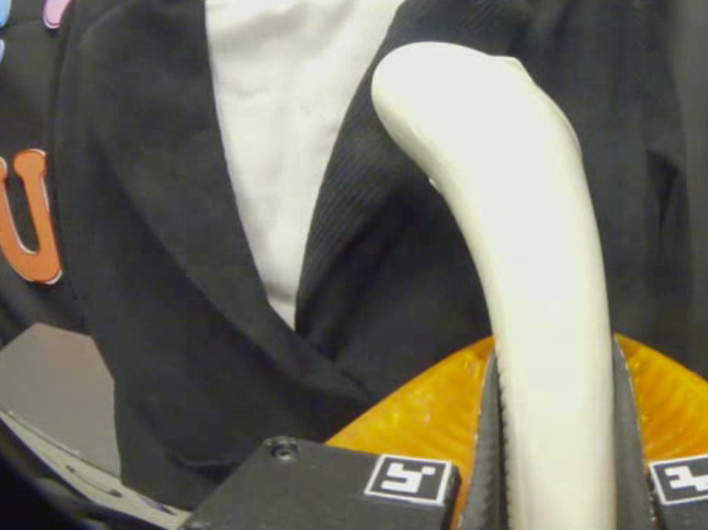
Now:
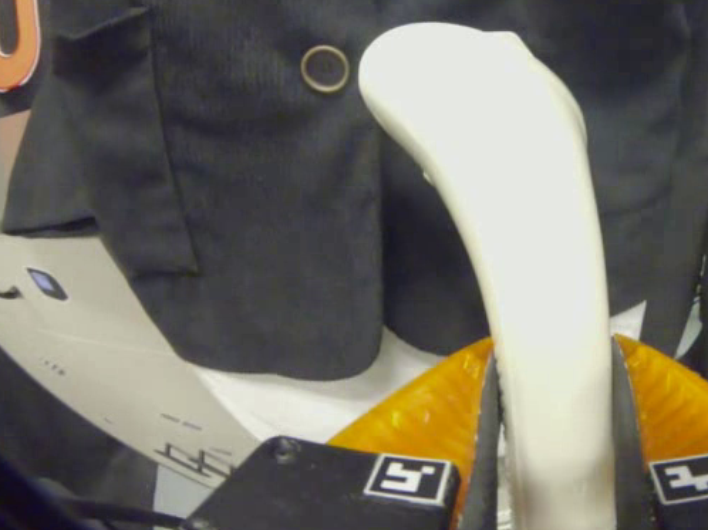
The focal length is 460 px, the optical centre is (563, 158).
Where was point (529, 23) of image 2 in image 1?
hidden
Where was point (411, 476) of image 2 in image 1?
on the gripper
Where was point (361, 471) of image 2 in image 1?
on the gripper
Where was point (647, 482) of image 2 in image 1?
on the gripper
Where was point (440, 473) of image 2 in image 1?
on the gripper
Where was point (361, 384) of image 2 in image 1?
out of view
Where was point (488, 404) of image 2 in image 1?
on the gripper
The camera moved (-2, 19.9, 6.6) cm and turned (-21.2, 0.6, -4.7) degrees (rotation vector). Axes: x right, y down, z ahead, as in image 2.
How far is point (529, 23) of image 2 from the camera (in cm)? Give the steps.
Match in image 1: hidden, so can't triangulate
Estimated depth ≈ 19.7 cm
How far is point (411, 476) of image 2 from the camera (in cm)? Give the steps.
Match in image 1: it moves with the camera, so can't triangulate
Estimated depth ≈ 5.9 cm
